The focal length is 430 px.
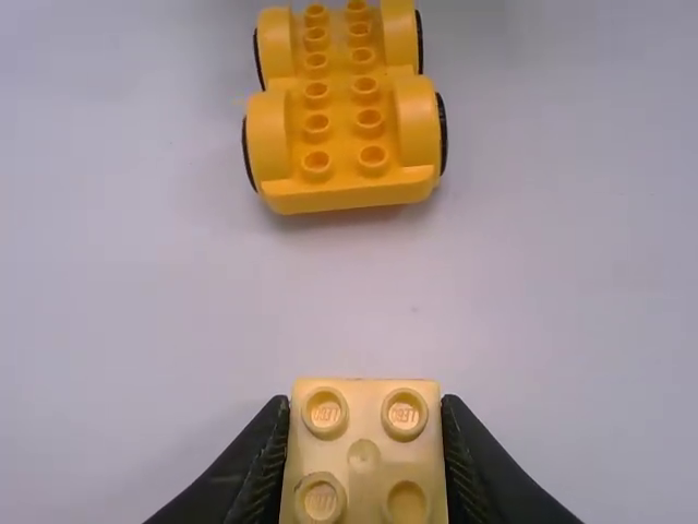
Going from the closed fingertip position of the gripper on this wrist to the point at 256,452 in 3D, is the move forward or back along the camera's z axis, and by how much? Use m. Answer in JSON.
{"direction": "back", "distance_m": 0.027}

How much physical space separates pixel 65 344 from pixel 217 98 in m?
0.11

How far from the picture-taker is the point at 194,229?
0.477ft

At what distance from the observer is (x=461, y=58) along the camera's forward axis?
7.17 inches

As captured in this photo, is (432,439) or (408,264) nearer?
(432,439)

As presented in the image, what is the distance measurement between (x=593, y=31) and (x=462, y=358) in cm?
16.5

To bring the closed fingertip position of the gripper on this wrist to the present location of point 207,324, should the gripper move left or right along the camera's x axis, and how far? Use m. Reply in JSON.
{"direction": "left", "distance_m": 0.045}

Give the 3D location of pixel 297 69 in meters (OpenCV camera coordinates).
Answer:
(-0.022, -0.070, 0.151)

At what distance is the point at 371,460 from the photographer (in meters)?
0.09

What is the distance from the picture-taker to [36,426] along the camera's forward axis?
0.378ft

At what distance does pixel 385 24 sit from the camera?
0.479 ft

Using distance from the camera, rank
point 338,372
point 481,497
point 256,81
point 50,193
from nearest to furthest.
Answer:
point 481,497
point 338,372
point 50,193
point 256,81

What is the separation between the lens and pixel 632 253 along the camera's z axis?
0.425ft

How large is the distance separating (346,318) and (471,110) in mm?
98

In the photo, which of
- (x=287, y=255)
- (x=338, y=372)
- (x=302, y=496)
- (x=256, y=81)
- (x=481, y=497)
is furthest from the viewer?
(x=256, y=81)

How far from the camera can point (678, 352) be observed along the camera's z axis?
0.11 meters

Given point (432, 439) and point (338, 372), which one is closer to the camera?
point (432, 439)

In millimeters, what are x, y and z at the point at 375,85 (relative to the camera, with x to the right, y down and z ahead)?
(6, -59, 139)

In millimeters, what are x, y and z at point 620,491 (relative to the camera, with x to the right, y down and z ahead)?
(61, 53, 98)

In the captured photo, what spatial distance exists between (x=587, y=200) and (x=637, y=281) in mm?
31

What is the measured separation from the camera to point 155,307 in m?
0.13

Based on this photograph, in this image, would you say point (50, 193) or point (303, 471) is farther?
point (50, 193)

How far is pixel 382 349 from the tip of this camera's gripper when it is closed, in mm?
28

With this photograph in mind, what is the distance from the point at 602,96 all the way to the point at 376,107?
0.10 m

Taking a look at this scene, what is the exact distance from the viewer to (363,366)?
0.12 meters

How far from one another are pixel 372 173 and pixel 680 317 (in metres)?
0.10

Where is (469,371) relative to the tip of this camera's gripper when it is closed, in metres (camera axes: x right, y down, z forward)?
(0.030, -0.006, 0.020)
